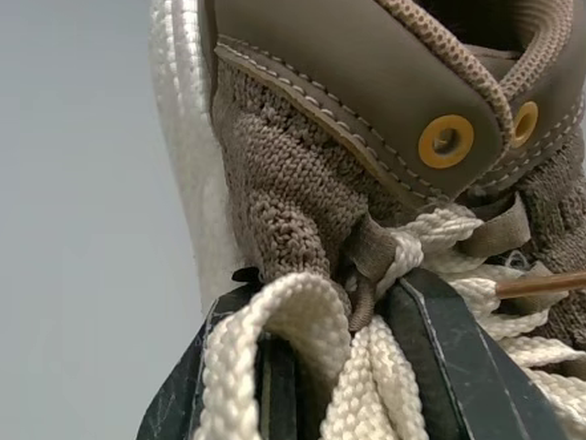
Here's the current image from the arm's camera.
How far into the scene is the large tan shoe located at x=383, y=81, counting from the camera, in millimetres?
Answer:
76 millimetres.
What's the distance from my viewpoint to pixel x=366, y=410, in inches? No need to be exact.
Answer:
3 inches.
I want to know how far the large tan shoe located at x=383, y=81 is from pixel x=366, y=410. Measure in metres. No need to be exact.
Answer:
0.05 metres.
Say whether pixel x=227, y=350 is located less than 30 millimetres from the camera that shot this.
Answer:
No.
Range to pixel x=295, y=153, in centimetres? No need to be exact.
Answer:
8 centimetres.
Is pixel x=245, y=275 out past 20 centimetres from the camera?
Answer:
No.
